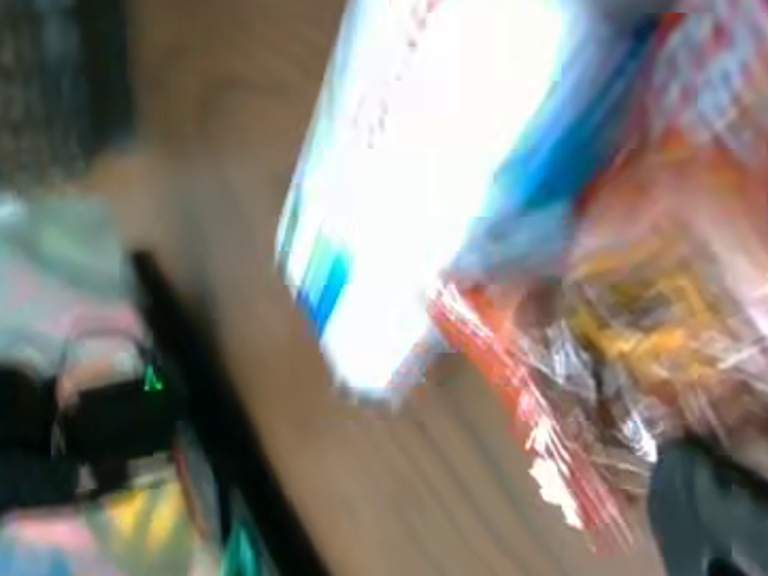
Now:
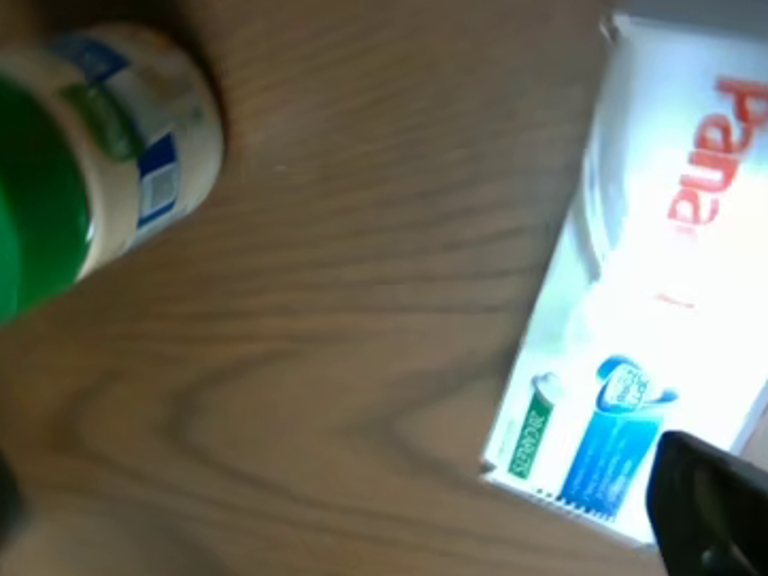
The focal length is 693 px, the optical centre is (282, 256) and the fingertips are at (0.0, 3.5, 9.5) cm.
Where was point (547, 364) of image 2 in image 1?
[305, 173]
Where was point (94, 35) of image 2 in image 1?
out of view
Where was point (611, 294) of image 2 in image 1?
[335, 131]
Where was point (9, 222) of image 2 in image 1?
out of view
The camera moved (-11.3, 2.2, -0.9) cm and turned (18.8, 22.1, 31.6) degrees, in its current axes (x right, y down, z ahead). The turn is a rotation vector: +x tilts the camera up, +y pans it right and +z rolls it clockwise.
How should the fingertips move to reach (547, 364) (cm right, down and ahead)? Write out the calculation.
Same point in image 1: (305, 173)
Lens distortion: small
With the camera's turn undone = (305, 173) rotated by (-18.8, -22.1, -31.6) degrees = (51, 475)
Shift in x = 51 - 547 = -496 px
Pixels from centre = 51 - 282 = -231 px
Depth = (focal length * move right - pixels from centre * move ahead) / shift = (693 * (-11.3) - (-231) * (-0.9)) / (-496) = (-7830.9 - 207.9) / (-496) = -8038.8 / (-496) = 16.2 cm
Right of the camera = (x - centre x) * depth / focal length = (547 - 282) * 16.2 / 693 = 6.2 cm
Down from the camera = (y - centre y) * depth / focal length = (364 - 256) * 16.2 / 693 = 2.5 cm
From the fingertips = (right, down, depth) - fingertips = (6.2, 2.5, 16.2) - (0.0, 3.5, 9.5) = (6.2, -1.0, 6.7) cm
Would closing now pinch that exact spot? no
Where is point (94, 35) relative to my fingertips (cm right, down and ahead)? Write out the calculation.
Same point in image 1: out of view, so can't triangulate
Estimated depth ≈ 19.8 cm
Right of the camera = (x - centre x) * depth / focal length = (94 - 282) * 19.8 / 693 = -5.4 cm
Down from the camera = (y - centre y) * depth / focal length = (35 - 256) * 19.8 / 693 = -6.3 cm
From the fingertips = (right, down, depth) - fingertips = (-5.4, -6.3, 19.8) - (0.0, 3.5, 9.5) = (-5.4, -9.8, 10.3) cm
Would closing now pinch that exact spot? no
